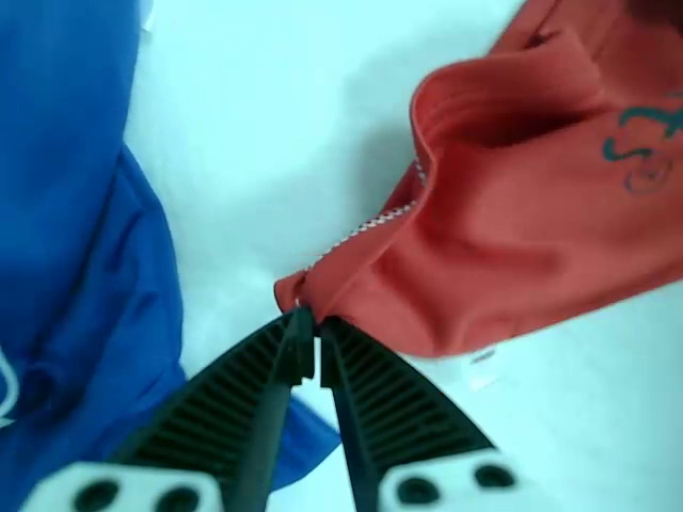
1. I'm wondering how far the red shirt located at (512, 204) is from point (365, 490).
9.4 cm
2. Give me the depth of the red shirt located at (512, 204).
14.2 cm
3. Less than 6 cm from the camera: is that where point (148, 310) is?
Nope
4. the depth at point (49, 417)?
16.1 cm
5. Depth-wise, point (395, 426) or the blue shirt located at (75, 277): which comes first?
Point (395, 426)
6. Tell me which of point (266, 461) and point (430, 130) is more distant from the lens.
Point (430, 130)
7. Relative to the camera, is point (29, 462) nearer than point (365, 490)?
Nope
